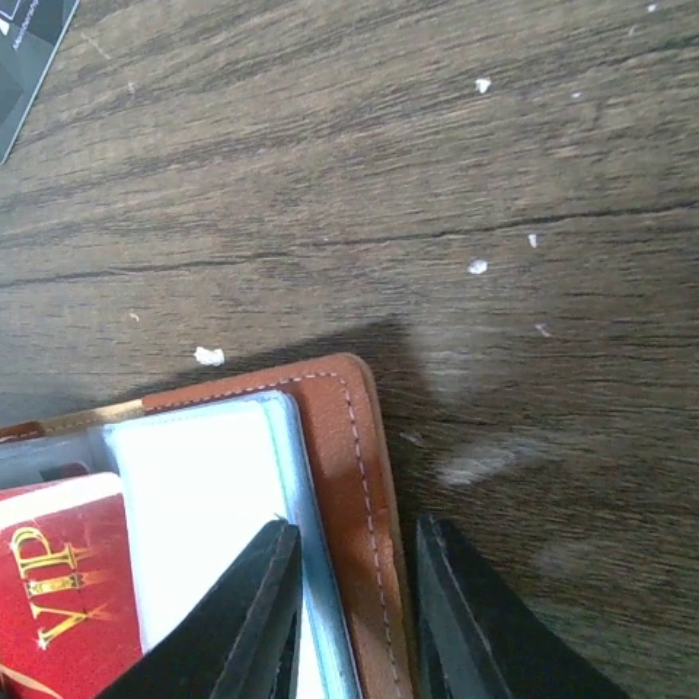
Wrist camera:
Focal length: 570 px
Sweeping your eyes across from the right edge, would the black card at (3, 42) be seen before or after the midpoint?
after
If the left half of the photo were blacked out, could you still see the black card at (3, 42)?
no
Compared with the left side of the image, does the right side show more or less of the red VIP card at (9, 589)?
less
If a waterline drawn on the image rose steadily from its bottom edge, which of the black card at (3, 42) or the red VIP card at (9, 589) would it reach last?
the black card
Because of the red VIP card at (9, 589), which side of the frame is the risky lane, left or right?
left
